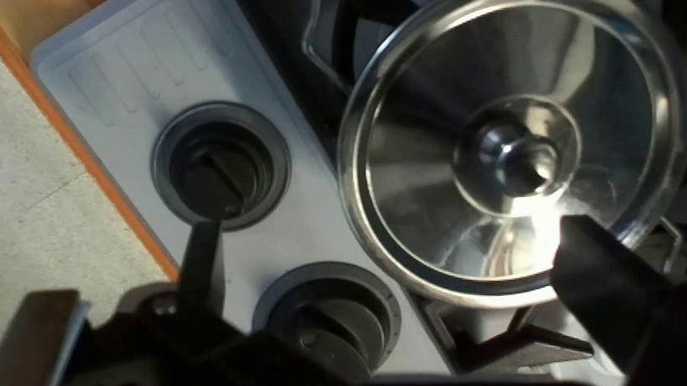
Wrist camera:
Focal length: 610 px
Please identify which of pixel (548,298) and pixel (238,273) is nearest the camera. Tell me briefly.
pixel (548,298)
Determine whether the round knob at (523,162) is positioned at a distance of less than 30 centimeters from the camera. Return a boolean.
True
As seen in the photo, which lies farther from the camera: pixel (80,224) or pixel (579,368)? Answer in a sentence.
It would be pixel (80,224).
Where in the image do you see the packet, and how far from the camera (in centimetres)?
I can't spot any packet.
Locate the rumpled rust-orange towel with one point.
I don't see any rumpled rust-orange towel in this image.
